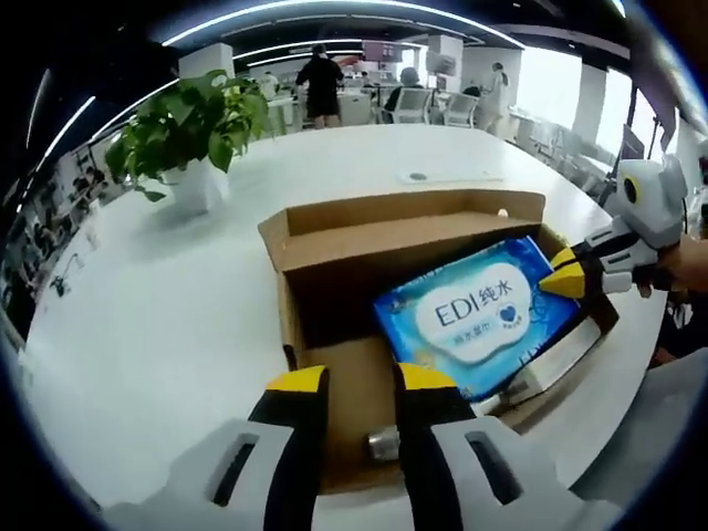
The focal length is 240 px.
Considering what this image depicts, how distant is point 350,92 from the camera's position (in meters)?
2.63

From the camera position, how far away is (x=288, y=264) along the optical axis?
0.18 metres

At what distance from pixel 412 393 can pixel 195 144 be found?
1.488 feet

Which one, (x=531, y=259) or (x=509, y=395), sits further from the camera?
(x=531, y=259)

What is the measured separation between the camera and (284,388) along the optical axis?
8.5 centimetres

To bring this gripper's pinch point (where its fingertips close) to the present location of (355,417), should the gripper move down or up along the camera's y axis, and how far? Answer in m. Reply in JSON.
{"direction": "down", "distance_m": 0.079}

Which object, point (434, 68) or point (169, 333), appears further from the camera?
point (434, 68)

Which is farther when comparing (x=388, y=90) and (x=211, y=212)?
(x=388, y=90)

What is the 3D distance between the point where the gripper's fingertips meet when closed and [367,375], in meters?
0.09

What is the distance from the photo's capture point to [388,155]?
58.8cm

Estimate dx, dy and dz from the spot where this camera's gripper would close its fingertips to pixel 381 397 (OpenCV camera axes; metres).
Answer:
(0.019, 0.066, 0.055)

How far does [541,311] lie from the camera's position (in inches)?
6.23

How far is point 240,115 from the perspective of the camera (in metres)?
0.34

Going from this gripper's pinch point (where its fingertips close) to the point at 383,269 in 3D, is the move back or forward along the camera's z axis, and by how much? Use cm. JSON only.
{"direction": "forward", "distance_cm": 7.2}

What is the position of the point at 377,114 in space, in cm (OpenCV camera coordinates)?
(19.3, -190.1, 254.5)

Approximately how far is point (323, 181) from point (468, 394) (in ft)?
1.50

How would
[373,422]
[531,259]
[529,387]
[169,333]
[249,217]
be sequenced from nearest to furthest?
[529,387], [373,422], [531,259], [169,333], [249,217]

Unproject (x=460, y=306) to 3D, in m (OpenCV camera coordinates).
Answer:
(0.082, 0.036, 0.181)

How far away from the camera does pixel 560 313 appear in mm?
148

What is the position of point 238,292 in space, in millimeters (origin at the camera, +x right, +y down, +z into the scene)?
(-158, 37, 266)

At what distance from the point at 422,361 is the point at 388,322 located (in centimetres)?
4.3

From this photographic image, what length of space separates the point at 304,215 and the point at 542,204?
31.5 centimetres

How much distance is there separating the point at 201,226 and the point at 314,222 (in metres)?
0.26

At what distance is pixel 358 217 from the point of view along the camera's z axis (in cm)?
32.5

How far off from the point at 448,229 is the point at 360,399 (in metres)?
0.19

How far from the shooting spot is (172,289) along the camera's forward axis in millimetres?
266

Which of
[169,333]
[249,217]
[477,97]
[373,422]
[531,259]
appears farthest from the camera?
[477,97]
